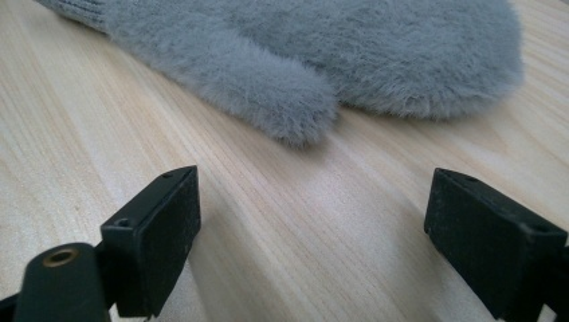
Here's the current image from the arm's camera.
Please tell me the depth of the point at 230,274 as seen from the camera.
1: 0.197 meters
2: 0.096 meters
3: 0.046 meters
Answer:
2
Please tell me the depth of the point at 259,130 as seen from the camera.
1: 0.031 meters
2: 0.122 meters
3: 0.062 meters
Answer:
2
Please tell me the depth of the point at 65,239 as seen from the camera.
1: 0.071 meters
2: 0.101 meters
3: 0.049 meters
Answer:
2
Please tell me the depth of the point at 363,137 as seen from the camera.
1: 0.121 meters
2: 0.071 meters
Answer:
1
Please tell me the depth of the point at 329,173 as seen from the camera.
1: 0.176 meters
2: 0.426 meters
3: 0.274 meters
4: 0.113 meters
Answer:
4
